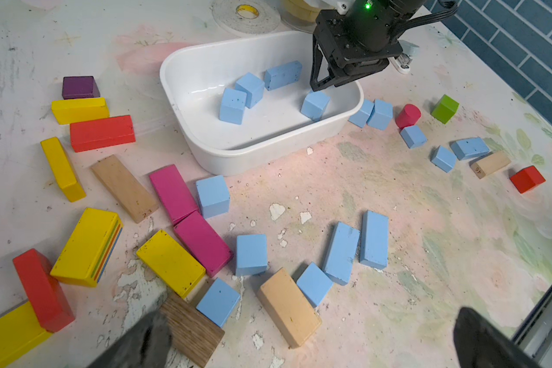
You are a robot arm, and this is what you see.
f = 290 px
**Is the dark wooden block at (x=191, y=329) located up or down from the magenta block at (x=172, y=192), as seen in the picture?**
down

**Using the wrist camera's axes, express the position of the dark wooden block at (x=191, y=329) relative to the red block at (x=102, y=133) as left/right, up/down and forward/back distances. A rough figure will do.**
right by 0.13m / down by 0.16m / back by 0.08m

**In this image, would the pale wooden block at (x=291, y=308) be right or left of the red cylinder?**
left

